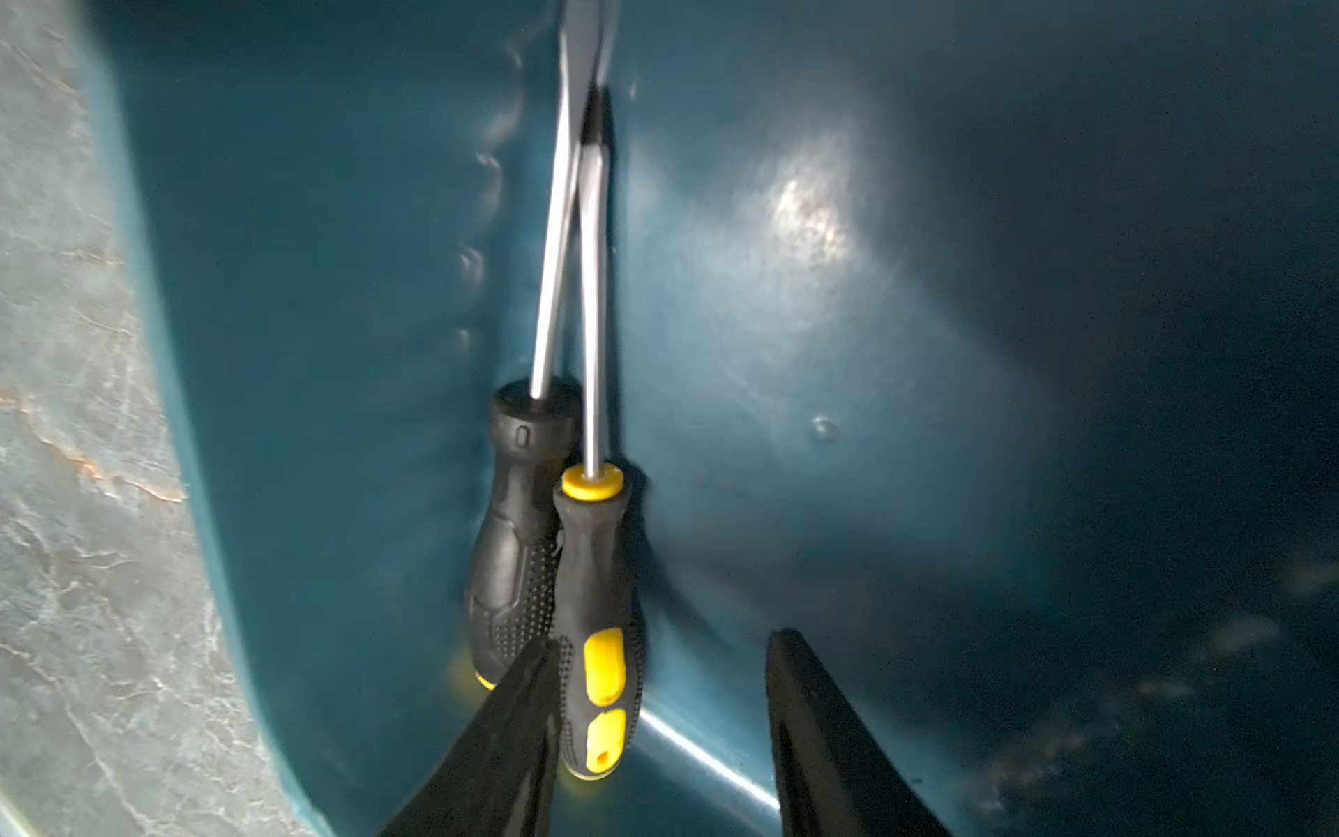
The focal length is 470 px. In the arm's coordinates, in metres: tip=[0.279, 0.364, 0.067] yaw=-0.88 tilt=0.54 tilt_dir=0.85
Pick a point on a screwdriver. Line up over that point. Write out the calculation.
Screwdriver: at (595, 579)
Where the gripper would land: (689, 627)
Error right in the picture ≈ -0.021 m
Error up in the picture ≈ 0.015 m
Picture right, in the arm's axes = (cos(yaw), sin(yaw)) = (cos(-0.88), sin(-0.88)) = (0.637, -0.771)
Picture up, in the arm's axes = (-sin(yaw), cos(yaw)) = (0.771, 0.637)
Move = error right × picture right + error up × picture up = -0.021 × (0.637, -0.771) + 0.015 × (0.771, 0.637) = (-0.002, 0.026) m
Target = tip + move = (0.279, 0.364) + (-0.002, 0.026) = (0.277, 0.390) m
Distance to move = √((-0.002)² + 0.026²) = 0.026 m
Lined up already (within 0.02 m)? 0.026 ≥ 0.02, so no
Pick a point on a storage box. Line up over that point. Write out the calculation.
Storage box: at (325, 290)
Where the gripper would land: (689, 627)
Error right in the picture ≈ -0.055 m
Error up in the picture ≈ 0.066 m
Picture right, in the arm's axes = (cos(yaw), sin(yaw)) = (cos(-0.88), sin(-0.88)) = (0.637, -0.771)
Picture up, in the arm's axes = (-sin(yaw), cos(yaw)) = (0.771, 0.637)
Move = error right × picture right + error up × picture up = -0.055 × (0.637, -0.771) + 0.066 × (0.771, 0.637) = (0.016, 0.084) m
Target = tip + move = (0.279, 0.364) + (0.016, 0.084) = (0.295, 0.448) m
Distance to move = √(0.016² + 0.084²) = 0.086 m
Lined up already (within 0.02 m)? 0.086 ≥ 0.02, so no
